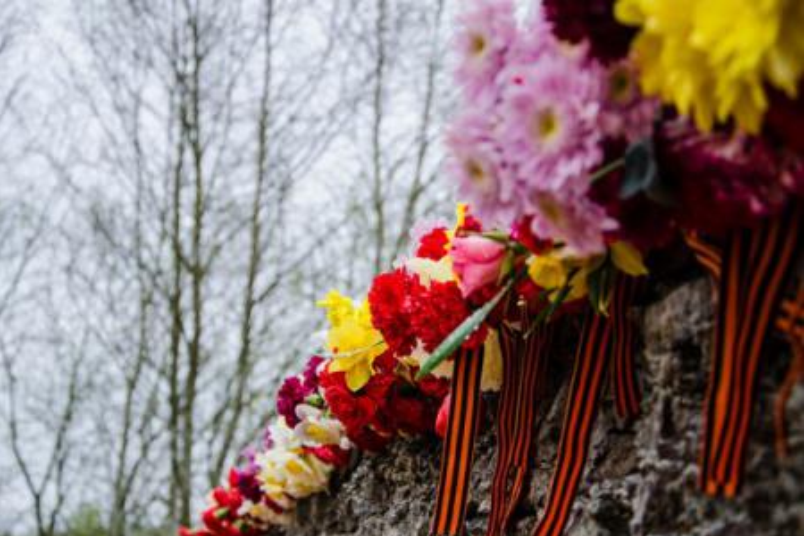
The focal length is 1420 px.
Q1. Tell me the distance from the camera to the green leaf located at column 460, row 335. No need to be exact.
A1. ~111 cm

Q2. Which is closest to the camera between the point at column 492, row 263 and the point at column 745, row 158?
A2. the point at column 745, row 158

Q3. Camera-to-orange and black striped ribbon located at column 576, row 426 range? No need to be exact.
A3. ~112 cm

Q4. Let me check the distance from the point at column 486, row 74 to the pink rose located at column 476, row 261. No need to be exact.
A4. ~19 cm

